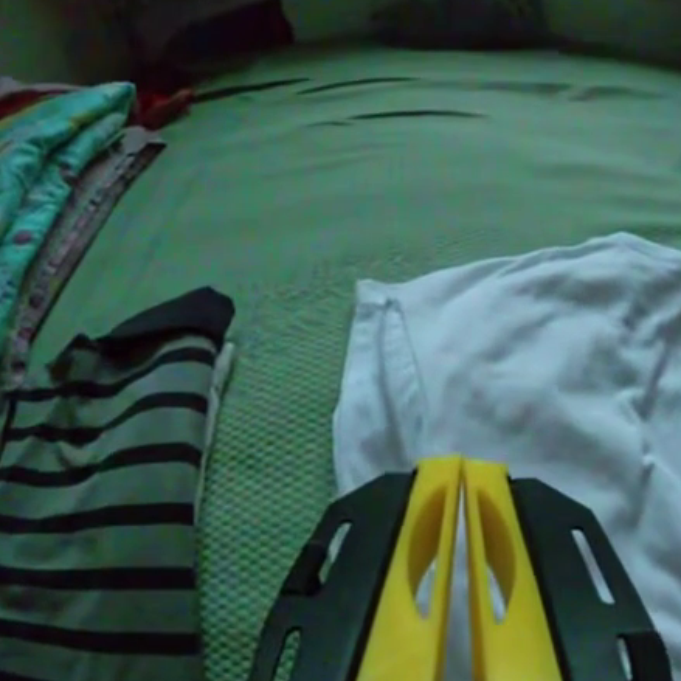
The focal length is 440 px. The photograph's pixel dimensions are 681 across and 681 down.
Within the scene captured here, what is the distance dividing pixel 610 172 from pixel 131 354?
0.489 meters

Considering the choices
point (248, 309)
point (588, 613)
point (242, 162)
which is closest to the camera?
point (588, 613)

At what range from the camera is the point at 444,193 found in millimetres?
418

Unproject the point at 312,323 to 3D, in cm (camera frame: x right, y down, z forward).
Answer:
(-2.0, -1.3, 32.1)

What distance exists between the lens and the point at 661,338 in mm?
242

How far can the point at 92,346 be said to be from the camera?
302 millimetres

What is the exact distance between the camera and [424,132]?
1.758 feet

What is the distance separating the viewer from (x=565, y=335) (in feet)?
0.797

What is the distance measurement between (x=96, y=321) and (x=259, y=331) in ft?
0.667

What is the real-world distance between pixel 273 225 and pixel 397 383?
0.258 m

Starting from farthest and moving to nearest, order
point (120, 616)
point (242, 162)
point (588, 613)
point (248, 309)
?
point (242, 162) → point (248, 309) → point (120, 616) → point (588, 613)

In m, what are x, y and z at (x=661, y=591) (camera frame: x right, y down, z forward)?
(0.160, 0.119, 0.151)

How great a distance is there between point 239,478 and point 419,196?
1.003 feet

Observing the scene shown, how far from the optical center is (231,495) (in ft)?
0.796

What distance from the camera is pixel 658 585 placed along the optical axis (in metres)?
0.154

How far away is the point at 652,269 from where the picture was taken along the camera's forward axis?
0.263 metres

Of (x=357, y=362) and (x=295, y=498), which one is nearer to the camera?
(x=295, y=498)

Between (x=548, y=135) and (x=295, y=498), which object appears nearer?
(x=295, y=498)

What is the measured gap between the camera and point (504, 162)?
453mm

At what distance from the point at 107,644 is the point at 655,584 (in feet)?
0.969

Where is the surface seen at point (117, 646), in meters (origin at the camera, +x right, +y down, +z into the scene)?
(-0.129, 0.142, 0.180)

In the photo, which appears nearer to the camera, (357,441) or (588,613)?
(588,613)

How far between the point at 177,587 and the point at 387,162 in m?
0.449
